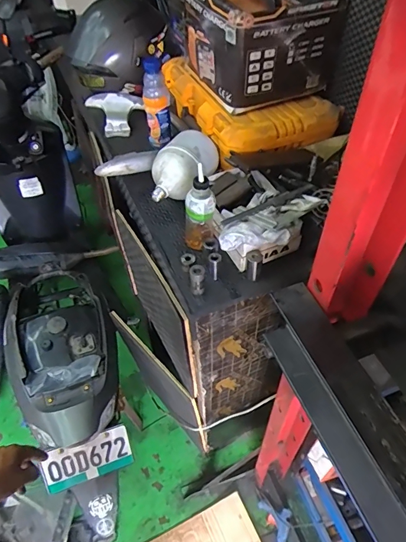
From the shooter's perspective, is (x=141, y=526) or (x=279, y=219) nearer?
(x=279, y=219)

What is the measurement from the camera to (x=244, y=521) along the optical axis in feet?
4.141

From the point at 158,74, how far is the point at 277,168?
362mm

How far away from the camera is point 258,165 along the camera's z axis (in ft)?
2.687

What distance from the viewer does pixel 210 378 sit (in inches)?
36.70

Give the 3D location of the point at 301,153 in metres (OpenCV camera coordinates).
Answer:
(0.220, -0.262, 0.874)

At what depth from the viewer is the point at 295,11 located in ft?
2.610

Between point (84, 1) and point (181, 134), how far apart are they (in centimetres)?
106.0

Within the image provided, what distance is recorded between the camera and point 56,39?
59.76 inches

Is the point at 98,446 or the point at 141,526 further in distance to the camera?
the point at 141,526

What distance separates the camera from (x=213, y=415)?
114.1cm

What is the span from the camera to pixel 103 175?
0.901 m

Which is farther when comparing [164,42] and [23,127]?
[23,127]

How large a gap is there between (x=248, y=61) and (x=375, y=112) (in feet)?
1.855

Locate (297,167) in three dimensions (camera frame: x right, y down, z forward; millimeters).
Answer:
(208, -226, 858)

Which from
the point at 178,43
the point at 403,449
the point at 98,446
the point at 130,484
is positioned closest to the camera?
the point at 403,449

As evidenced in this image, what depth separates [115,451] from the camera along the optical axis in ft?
3.536

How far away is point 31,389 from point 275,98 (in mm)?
931

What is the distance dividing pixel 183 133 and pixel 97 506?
1.033 m

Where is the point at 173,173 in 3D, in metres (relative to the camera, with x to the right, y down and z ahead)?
(-0.062, -0.206, 0.829)

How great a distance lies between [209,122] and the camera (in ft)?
3.095

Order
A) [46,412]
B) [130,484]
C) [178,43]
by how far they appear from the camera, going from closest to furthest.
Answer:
[46,412]
[178,43]
[130,484]

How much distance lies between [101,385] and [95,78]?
82.7 cm
